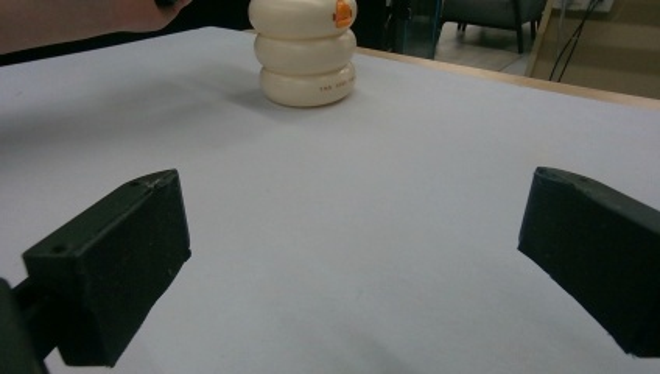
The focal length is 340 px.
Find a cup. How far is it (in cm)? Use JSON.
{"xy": [307, 59], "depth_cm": 31.0}
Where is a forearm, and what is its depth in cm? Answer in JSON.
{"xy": [70, 24], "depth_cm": 27.4}
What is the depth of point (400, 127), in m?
0.30
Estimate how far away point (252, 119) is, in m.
0.33
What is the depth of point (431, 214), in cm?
20.7
